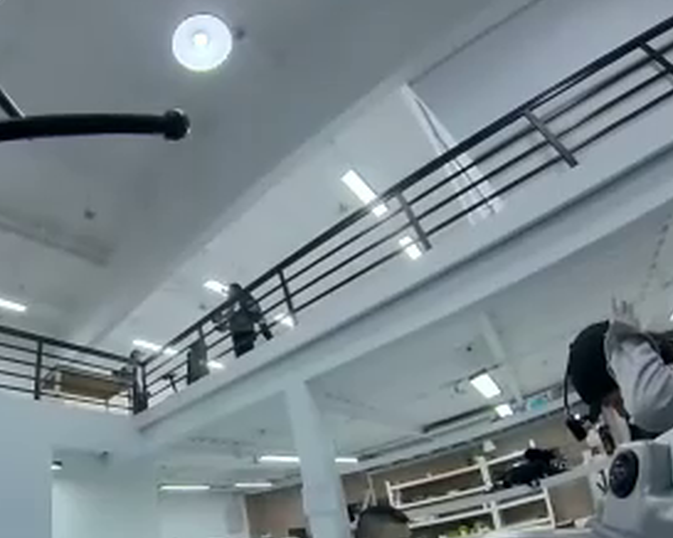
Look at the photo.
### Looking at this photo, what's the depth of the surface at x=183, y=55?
around 310 cm

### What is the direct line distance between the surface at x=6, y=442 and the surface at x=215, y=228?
around 387 cm

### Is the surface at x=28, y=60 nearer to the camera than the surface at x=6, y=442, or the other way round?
the surface at x=6, y=442

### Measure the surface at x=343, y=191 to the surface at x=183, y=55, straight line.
around 265 cm

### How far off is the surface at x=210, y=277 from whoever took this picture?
around 535 cm

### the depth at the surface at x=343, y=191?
around 521 cm

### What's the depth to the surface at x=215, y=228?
around 493 cm

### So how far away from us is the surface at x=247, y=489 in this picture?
around 512 cm

